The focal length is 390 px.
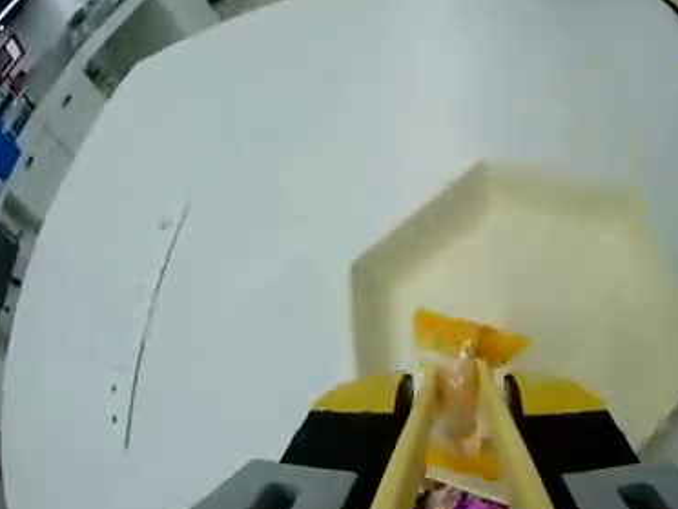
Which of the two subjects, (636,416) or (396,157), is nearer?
(636,416)

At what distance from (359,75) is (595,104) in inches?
9.98

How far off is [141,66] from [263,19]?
46.7cm

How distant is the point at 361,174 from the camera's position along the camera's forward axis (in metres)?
0.330

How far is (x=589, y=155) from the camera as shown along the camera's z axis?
241mm

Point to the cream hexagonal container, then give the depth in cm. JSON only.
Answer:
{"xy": [571, 270], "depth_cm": 21.2}

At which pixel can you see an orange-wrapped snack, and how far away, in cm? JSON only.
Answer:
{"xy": [465, 347], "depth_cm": 13.7}

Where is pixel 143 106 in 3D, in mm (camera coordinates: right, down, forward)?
(-420, -271, 673)

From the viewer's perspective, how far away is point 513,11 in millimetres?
352

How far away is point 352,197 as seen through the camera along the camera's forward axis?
323 millimetres

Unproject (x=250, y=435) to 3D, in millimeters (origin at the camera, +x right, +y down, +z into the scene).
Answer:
(-77, 139, 273)

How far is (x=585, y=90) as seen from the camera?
0.266 meters

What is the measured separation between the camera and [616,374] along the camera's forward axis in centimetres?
17.4

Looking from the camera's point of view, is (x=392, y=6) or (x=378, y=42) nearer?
(x=378, y=42)

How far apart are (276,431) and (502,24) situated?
0.456 metres

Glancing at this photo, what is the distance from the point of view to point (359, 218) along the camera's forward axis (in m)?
0.310

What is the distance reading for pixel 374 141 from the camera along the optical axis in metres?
0.342

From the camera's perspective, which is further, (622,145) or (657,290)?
(622,145)

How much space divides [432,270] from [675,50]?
0.343m
